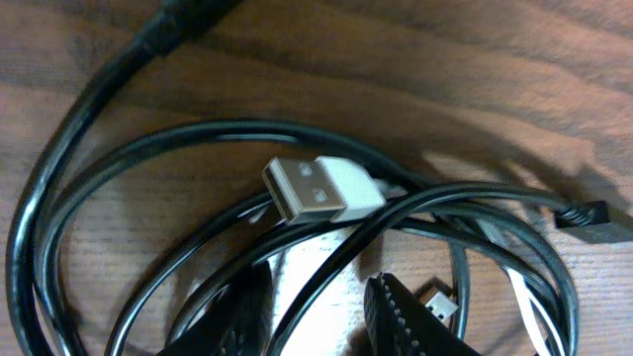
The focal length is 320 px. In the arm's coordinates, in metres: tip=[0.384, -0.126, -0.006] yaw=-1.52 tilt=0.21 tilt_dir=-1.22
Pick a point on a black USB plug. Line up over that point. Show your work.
Black USB plug: pixel (596, 222)
Where the gripper would land: (315, 292)
Error right in the image ≈ 0.086 m
Error up in the image ≈ 0.019 m
Image right, in the arm's axes = (cos(yaw), sin(yaw)) = (cos(-1.52), sin(-1.52)) = (0.051, -0.999)
Image up, in the arm's axes = (-sin(yaw), cos(yaw)) = (0.999, 0.051)
Move = error right · image right + error up · image up = 0.086 · (0.051, -0.999) + 0.019 · (0.999, 0.051) = (0.023, -0.085) m
New position = tip + move = (0.384, -0.126) + (0.023, -0.085) = (0.407, -0.211) m
Length of the move = √(0.023² + (-0.085)²) = 0.088 m
Lined up already (within 0.02 m)? 0.088 ≥ 0.02, so no
